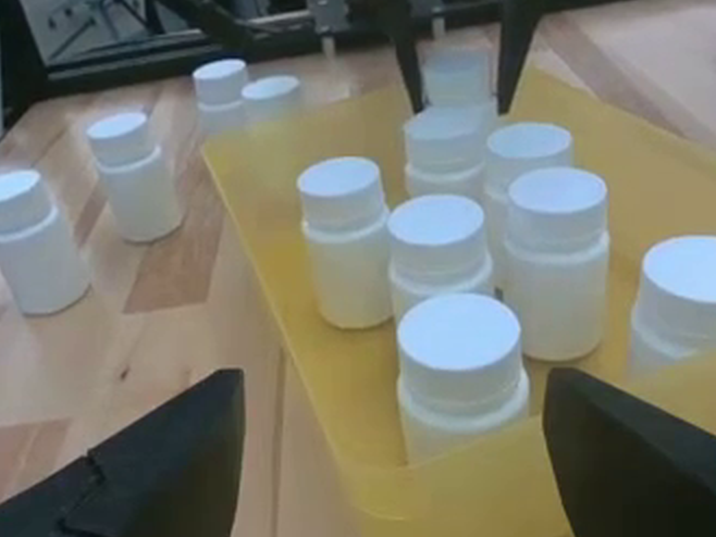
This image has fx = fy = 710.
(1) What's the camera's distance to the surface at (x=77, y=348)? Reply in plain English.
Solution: From where the picture was taken, the surface at (x=77, y=348) is about 0.348 m away.
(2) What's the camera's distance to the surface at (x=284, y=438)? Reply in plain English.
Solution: From where the picture was taken, the surface at (x=284, y=438) is about 0.281 m away.
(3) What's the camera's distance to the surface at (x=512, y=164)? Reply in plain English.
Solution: From where the picture was taken, the surface at (x=512, y=164) is about 0.298 m away.
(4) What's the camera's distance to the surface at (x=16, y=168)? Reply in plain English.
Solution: From where the picture was taken, the surface at (x=16, y=168) is about 0.573 m away.
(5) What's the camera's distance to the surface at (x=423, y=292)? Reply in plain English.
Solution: From where the picture was taken, the surface at (x=423, y=292) is about 0.261 m away.
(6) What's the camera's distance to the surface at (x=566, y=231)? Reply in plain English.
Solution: From where the picture was taken, the surface at (x=566, y=231) is about 0.258 m away.
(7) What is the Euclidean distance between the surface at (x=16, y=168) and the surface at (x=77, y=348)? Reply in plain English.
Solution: The real-world distance between the surface at (x=16, y=168) and the surface at (x=77, y=348) is approximately 0.293 m.
